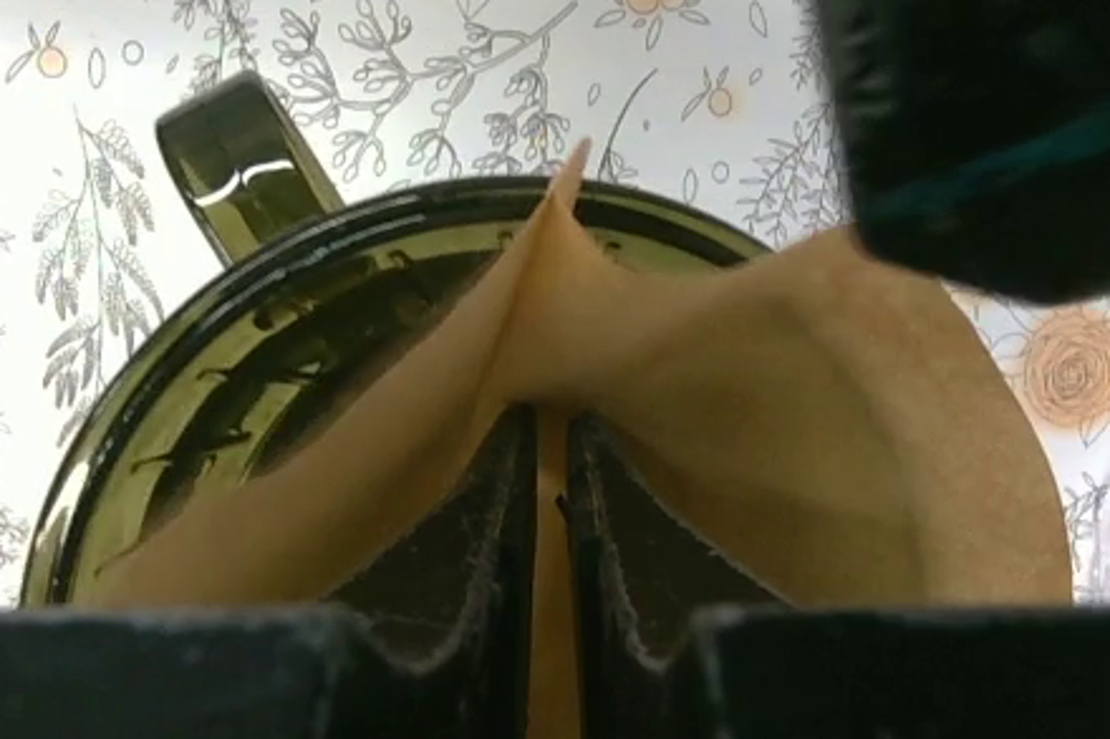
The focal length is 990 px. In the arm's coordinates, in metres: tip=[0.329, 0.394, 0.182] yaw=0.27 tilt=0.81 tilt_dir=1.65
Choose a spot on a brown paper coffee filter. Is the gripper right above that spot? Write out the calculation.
Brown paper coffee filter: pixel (806, 397)
Spot straight below the gripper: (449, 320)
Gap right in the image ~ 0.024 m
Gap up in the image ~ 0.011 m (as if seen from straight overhead; perspective puts the point's pixel below the landing spot)
Image right, in the arm's axes = (cos(yaw), sin(yaw)) = (cos(0.27), sin(0.27)) = (0.964, 0.267)
Image up, in the arm's axes = (-sin(yaw), cos(yaw)) = (-0.267, 0.964)
Move = gap right * image right + gap up * image up = 0.024 * (0.964, 0.267) + 0.011 * (-0.267, 0.964) = (0.020, 0.017) m
Target = tip + move = (0.329, 0.394) + (0.020, 0.017) = (0.349, 0.411) m
Length of the move = sqrt(0.020**2 + 0.017**2) = 0.026 m
Lined up (within 0.02 m)? 0.026 >= 0.02, so no
